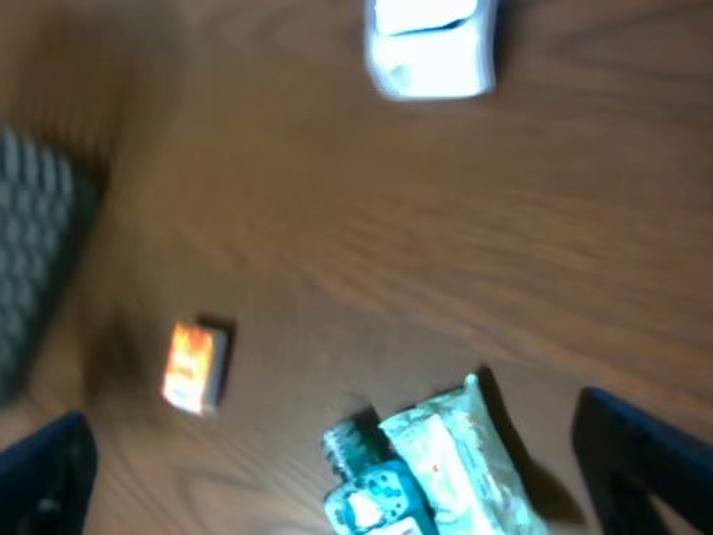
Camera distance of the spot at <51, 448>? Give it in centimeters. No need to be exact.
Roughly 8 cm
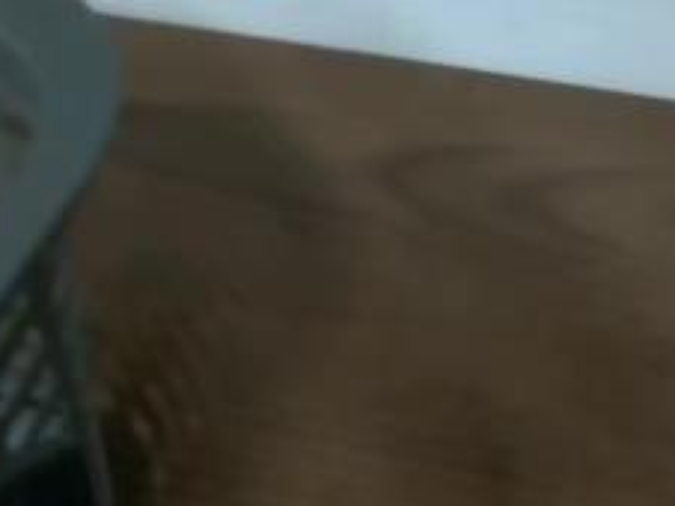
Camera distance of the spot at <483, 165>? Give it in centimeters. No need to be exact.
Roughly 60 cm
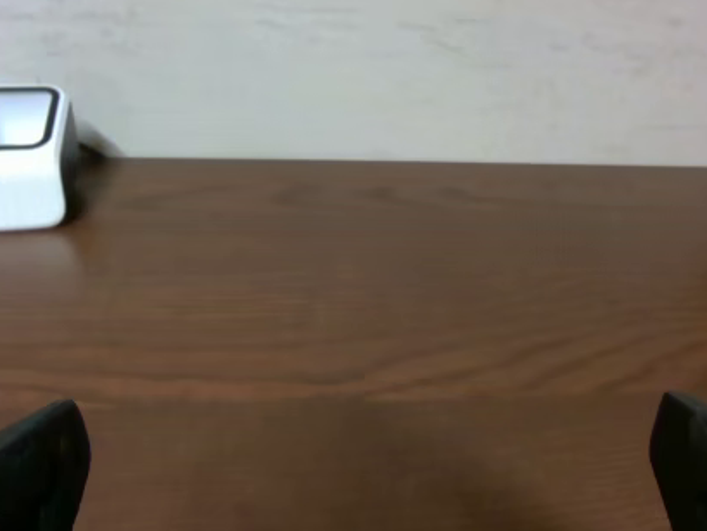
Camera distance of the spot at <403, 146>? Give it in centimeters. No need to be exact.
Roughly 60 cm
